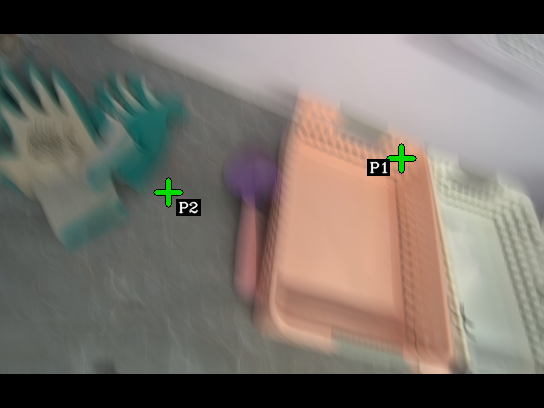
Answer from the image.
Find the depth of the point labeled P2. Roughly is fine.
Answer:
About 410 millimetres.
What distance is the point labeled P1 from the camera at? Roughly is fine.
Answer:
508 millimetres or so.
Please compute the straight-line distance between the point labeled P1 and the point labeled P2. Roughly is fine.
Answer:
Estimated: 344 millimetres.
